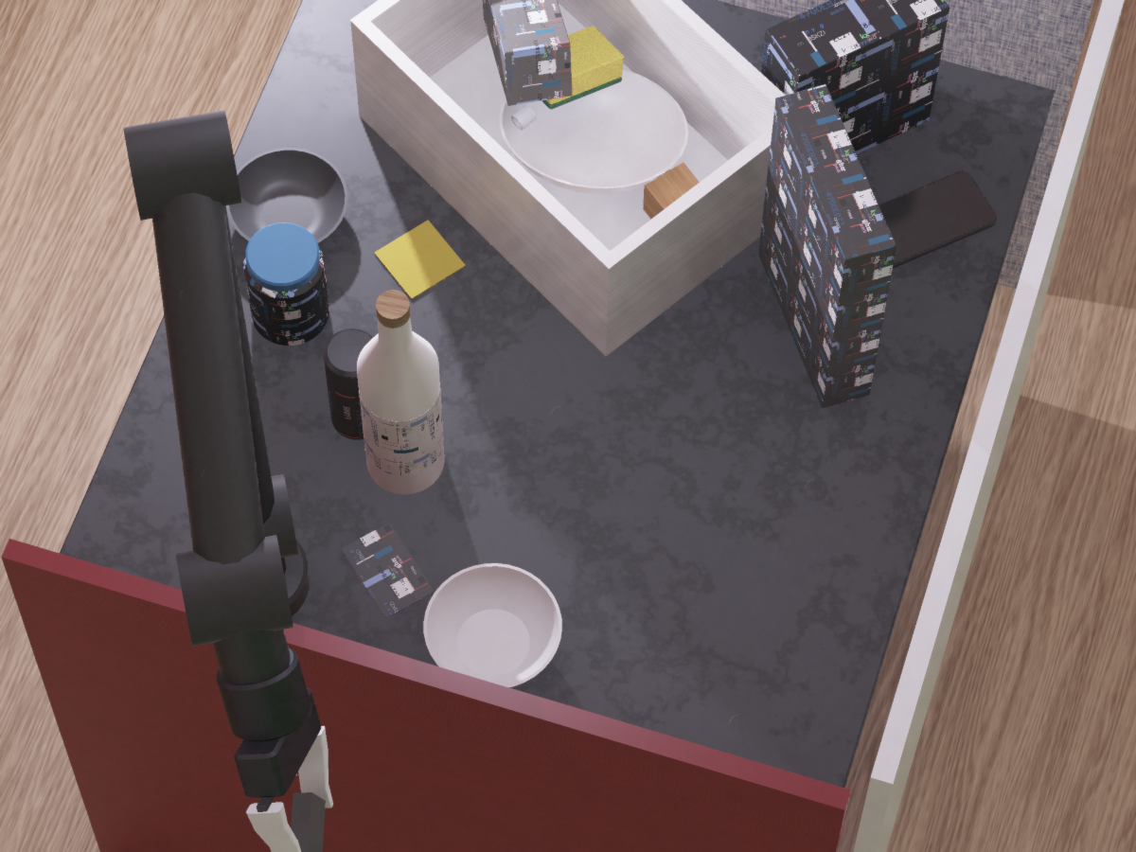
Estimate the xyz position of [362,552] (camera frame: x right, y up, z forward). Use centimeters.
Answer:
(-19.7, -12.1, 315.9)

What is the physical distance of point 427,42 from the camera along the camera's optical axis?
3357mm

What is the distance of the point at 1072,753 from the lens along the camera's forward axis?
3772 mm

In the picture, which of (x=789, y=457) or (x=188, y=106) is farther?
(x=188, y=106)

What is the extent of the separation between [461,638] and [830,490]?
1.278ft

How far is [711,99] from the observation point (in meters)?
3.311

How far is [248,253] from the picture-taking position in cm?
317.7

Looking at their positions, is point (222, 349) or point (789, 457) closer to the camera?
point (222, 349)

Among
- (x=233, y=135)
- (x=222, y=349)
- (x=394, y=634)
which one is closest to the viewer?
(x=222, y=349)

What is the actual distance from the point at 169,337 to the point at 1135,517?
5.407 feet

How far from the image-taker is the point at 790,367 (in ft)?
10.689

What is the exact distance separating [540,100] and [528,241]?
15.3 cm

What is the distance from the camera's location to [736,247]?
3.304m

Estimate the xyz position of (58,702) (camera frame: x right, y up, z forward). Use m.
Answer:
(-0.511, -0.278, 3.306)

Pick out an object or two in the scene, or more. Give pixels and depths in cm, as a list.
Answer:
- bottle (400, 401): 302.5 cm
- cap (523, 116): 332.4 cm

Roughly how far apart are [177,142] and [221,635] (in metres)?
0.391

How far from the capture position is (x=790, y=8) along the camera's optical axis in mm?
3706

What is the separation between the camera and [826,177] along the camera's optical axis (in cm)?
302.7
